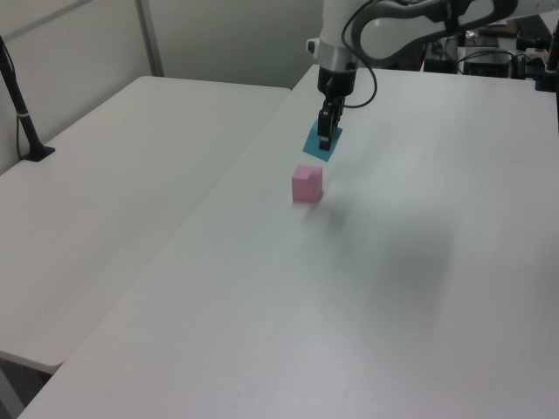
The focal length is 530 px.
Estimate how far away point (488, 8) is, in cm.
82.6
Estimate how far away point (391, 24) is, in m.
0.865
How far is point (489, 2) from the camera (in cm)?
82.1
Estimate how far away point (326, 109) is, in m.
1.069
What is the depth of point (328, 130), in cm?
108.3
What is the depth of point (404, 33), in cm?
86.7
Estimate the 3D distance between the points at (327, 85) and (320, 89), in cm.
2.1
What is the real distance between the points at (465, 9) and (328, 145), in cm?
39.7
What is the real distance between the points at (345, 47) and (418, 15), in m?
0.177
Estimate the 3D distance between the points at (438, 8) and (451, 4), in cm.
2.0
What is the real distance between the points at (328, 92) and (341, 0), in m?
0.181
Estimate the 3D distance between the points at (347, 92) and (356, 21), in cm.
18.6
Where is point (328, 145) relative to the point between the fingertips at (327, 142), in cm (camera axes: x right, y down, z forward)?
-0.1, 1.0, -3.5
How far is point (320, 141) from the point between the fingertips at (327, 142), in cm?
3.7
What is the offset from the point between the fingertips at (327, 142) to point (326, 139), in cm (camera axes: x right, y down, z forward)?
-0.8, -0.1, -4.9
